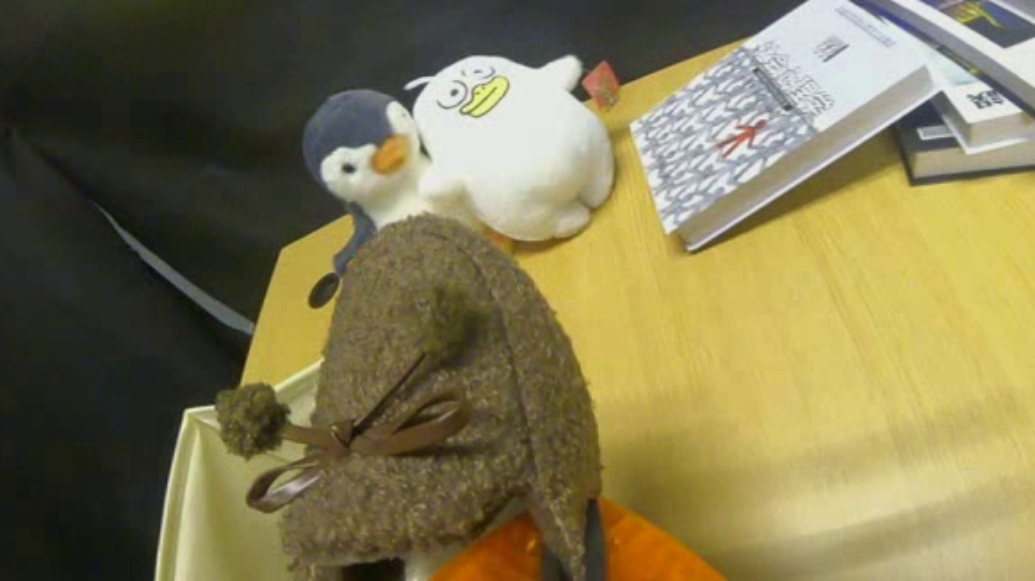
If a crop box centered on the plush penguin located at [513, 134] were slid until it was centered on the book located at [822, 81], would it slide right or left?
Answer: right
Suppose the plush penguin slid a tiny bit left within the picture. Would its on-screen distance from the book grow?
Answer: yes
